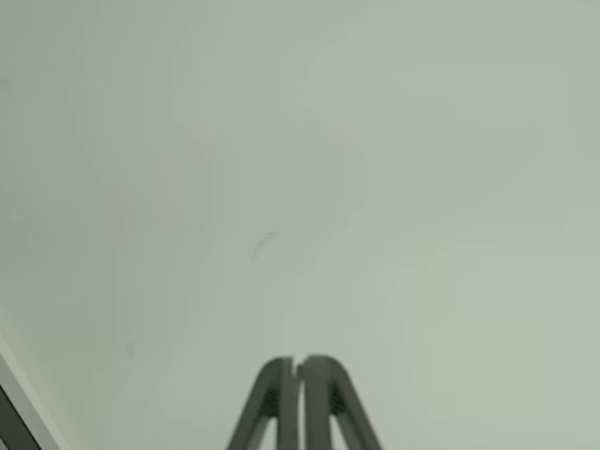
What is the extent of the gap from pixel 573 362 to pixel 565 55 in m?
0.273

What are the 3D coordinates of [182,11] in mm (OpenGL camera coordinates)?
(-90, 162, -528)

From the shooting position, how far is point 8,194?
1.944ft

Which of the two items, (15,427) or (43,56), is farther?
(15,427)

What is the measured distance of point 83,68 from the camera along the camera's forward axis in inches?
21.59

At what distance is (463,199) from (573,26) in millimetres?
150

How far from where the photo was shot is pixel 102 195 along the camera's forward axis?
58.5 cm

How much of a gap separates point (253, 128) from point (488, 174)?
0.196 metres

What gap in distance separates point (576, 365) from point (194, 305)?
0.363 meters

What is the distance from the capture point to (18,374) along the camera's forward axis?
2.148ft

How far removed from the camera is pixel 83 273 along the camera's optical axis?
2.013 ft

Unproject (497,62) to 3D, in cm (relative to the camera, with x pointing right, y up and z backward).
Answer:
(15.0, 12.2, -52.1)

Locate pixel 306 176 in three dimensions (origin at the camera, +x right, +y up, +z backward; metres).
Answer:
(0.006, 0.039, -0.563)

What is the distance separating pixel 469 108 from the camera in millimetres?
534

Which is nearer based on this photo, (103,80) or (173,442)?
(103,80)

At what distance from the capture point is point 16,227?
603 millimetres

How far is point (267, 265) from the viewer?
59.3 cm

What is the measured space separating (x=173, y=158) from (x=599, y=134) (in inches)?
13.61

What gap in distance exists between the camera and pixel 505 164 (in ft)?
1.789

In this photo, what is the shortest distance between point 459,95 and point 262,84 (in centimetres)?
15.4

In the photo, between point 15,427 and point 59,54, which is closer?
point 59,54
